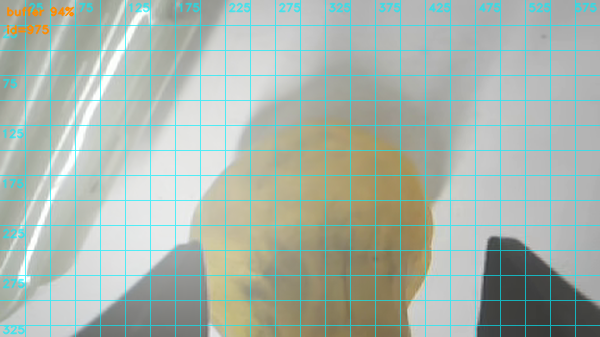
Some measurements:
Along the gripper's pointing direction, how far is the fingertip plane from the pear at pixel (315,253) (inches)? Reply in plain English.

That'd be 1.0 inches.

